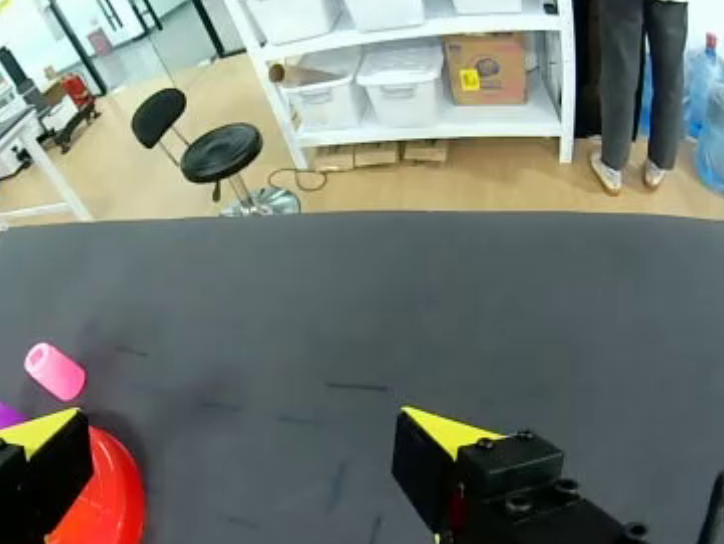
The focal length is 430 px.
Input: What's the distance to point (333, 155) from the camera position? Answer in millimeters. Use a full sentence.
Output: The camera is separated from point (333, 155) by 1692 mm.
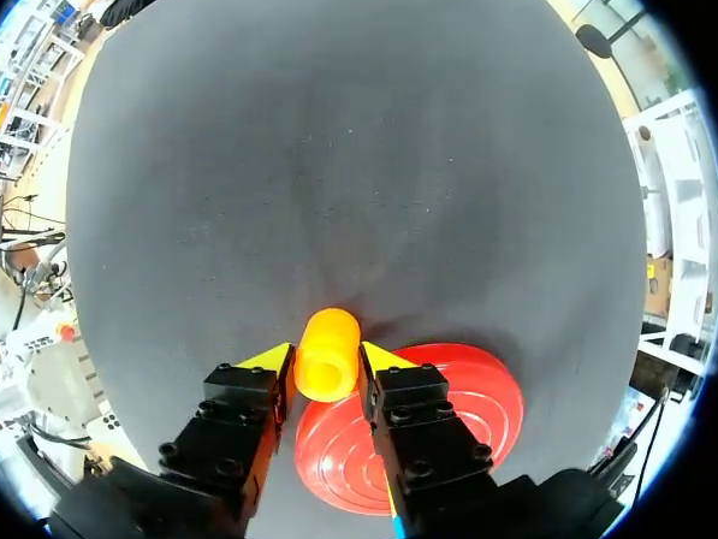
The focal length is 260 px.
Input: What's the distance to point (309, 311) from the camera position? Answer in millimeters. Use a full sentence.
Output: The camera is separated from point (309, 311) by 141 mm.
